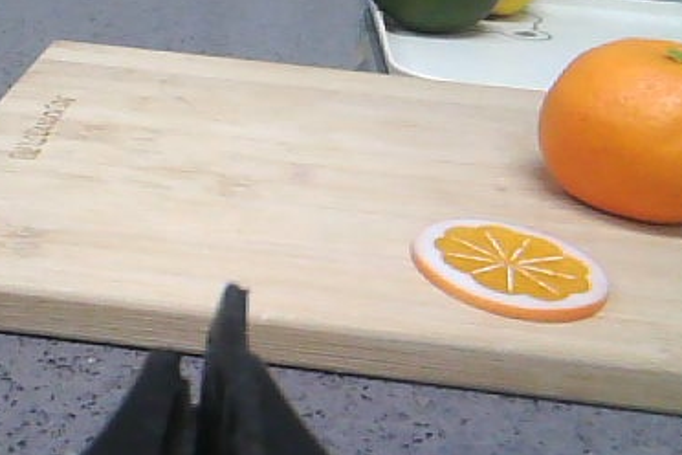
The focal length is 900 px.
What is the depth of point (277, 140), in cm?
36.9
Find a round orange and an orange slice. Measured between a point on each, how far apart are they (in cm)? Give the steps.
Round orange: pixel (653, 129), depth ~ 30.4 cm
Orange slice: pixel (506, 270), depth ~ 27.7 cm
Offset across the image ~ 7.3 cm
Depth offset = 30.4 - 27.7 = 2.7 cm
Distance = sqrt(offset across the image**2 + depth offset**2) = sqrt(7.3**2 + 2.7**2) = 7.8 cm
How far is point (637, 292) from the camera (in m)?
0.281
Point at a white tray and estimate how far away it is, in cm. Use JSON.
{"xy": [527, 50], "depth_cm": 58.5}
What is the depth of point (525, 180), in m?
0.355
